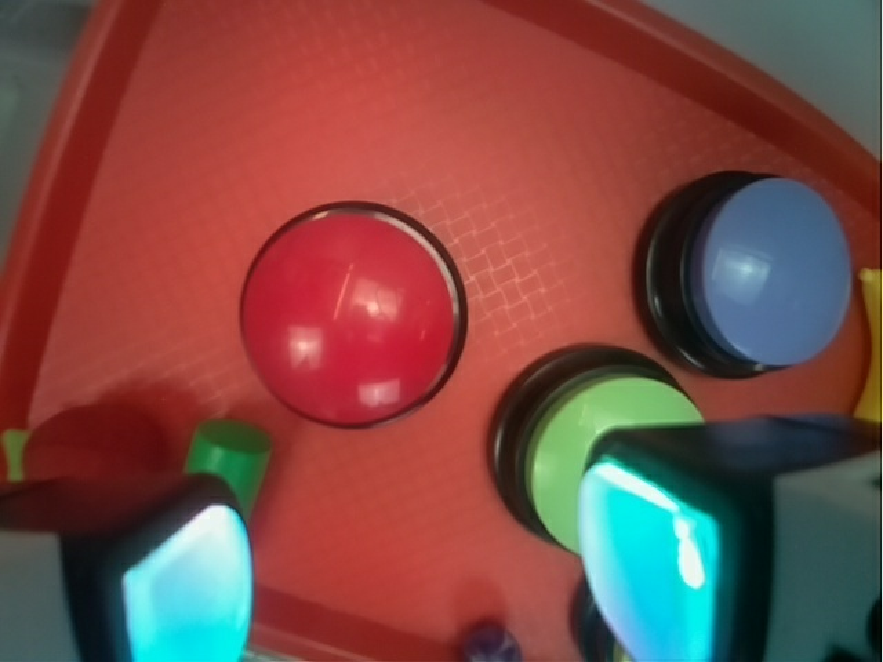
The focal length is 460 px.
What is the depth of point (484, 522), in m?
0.195
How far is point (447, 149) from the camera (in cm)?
17.8
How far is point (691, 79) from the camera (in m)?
0.177
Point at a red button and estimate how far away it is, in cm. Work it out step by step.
Pixel: (351, 316)
Edge pixels: (254, 367), (452, 261)
Size in pixels = √((452 - 254)² + (367 - 261)²) = 225 px
Physical size ≈ 7.8 cm
Depth = focal length · physical size / size in pixels = 460 · 7.8 / 225 = 15.9 cm
